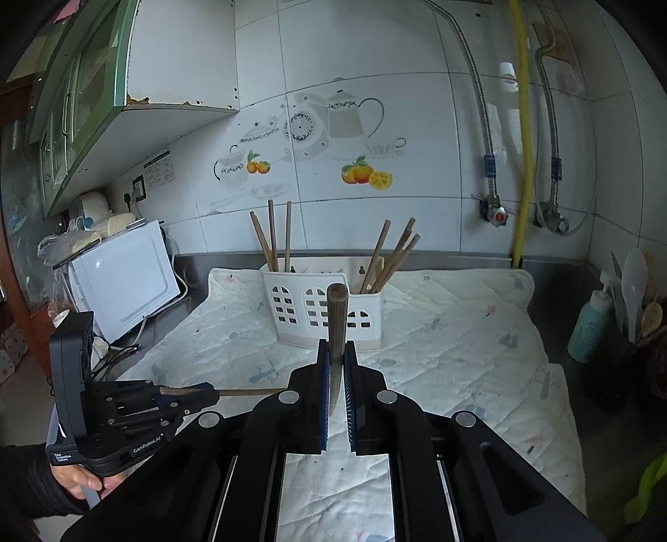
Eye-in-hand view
How far is the white appliance seen at (125, 284) from the spot at pixel (485, 252)?
1. 85.9 cm
2. 133.0 cm
3. 206.1 cm
4. 55.5 cm
Answer: 1. 85.9 cm
Which is farther out, the white appliance seen at (125, 284) or the spot at pixel (539, 299)?
1. the spot at pixel (539, 299)
2. the white appliance seen at (125, 284)
Answer: 2. the white appliance seen at (125, 284)
Say the depth of the spot at pixel (485, 252).
1. 44.8 cm
2. 23.8 cm
Answer: 1. 44.8 cm
how much further back is the spot at pixel (430, 169) compared to the spot at pixel (147, 409)
1. 54.0 cm
2. 24.9 cm
Answer: 2. 24.9 cm
Find the depth of the spot at pixel (206, 301).
1. 127.5 cm
2. 65.4 cm
3. 33.6 cm
4. 248.5 cm
Answer: 2. 65.4 cm
Find the distance between the spot at pixel (367, 450) and the camera.
1. 11.4 cm
2. 6.6 cm
Answer: 2. 6.6 cm
What's the z-distance of the spot at pixel (385, 159) from the camera?
1. 43.8 cm
2. 9.5 cm
3. 4.4 cm
4. 20.4 cm
Answer: 1. 43.8 cm
